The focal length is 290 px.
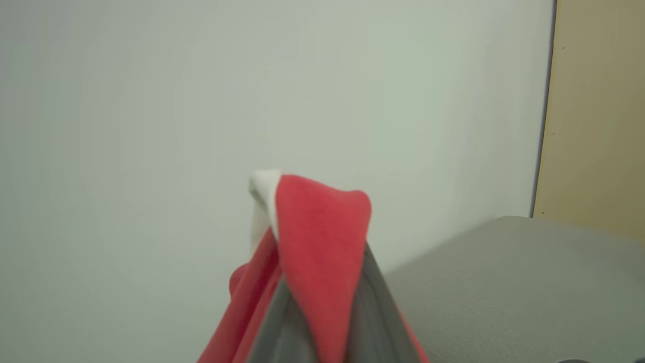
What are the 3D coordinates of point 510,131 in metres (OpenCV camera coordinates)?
(0.876, -0.233, 1.266)

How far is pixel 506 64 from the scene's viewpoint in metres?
1.15

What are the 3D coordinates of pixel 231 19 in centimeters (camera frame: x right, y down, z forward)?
(-15.5, -27.7, 47.7)

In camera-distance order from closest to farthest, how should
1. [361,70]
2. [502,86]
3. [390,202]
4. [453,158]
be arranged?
[361,70]
[390,202]
[453,158]
[502,86]

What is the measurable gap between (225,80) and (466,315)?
64.1 cm

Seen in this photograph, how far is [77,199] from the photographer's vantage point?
39.0cm

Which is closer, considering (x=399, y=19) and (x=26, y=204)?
(x=26, y=204)

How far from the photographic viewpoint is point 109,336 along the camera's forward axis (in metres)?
0.44

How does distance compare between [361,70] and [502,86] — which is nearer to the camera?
[361,70]

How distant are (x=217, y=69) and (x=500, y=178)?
1268 millimetres

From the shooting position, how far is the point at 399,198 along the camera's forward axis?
826 mm

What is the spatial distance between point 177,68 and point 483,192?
1185 millimetres

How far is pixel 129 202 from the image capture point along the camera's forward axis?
42.9cm

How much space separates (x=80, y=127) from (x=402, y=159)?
702 mm

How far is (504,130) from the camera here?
1.23 meters

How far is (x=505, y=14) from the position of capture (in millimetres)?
1084

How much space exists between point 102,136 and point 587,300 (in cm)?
95.6

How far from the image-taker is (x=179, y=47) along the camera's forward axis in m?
0.44

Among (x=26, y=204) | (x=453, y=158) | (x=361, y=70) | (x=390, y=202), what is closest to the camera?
(x=26, y=204)

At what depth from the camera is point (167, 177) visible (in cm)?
45.7

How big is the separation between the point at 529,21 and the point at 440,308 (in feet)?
4.34

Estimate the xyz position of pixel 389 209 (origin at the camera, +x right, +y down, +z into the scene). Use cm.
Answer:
(19.2, 8.0, 80.4)

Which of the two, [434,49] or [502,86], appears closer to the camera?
[434,49]
